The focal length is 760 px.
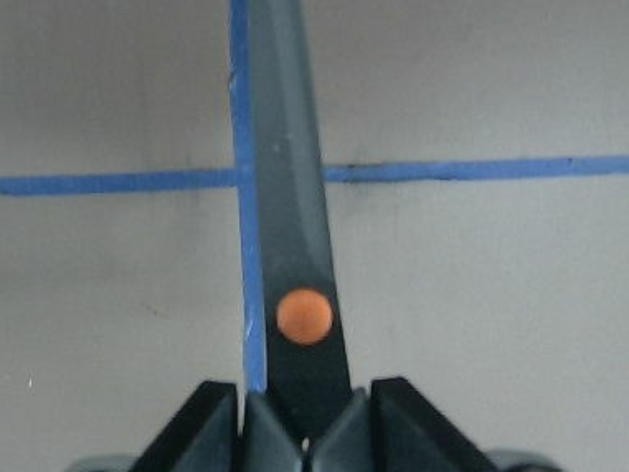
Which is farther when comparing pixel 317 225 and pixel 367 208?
pixel 367 208

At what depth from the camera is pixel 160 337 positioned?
0.399 m

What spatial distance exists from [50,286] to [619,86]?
0.313 meters

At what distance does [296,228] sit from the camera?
0.482 ft

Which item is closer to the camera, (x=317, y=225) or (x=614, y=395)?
(x=317, y=225)

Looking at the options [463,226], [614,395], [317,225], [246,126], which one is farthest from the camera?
[614,395]

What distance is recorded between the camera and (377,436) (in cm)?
14.6

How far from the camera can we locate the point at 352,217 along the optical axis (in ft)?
1.320

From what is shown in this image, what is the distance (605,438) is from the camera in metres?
0.445

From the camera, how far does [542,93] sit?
40.4cm

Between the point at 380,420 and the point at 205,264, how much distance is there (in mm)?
262

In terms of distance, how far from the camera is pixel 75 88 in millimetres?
370

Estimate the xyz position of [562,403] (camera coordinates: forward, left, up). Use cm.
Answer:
(43.8, -13.5, -9.1)

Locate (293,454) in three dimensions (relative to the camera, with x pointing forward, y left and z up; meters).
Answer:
(0.140, 0.004, -0.039)

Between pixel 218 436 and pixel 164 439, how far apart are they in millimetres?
15

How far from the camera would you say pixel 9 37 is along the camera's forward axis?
36.1cm

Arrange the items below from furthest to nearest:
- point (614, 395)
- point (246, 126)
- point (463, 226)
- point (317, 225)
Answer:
1. point (614, 395)
2. point (463, 226)
3. point (246, 126)
4. point (317, 225)

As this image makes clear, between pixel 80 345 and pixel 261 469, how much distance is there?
0.912ft

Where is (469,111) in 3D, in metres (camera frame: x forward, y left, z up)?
(0.400, -0.080, 0.065)

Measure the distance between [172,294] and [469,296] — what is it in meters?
0.158

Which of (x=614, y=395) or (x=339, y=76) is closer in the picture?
(x=339, y=76)

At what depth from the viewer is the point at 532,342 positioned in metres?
0.429

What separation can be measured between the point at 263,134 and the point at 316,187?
0.57 inches
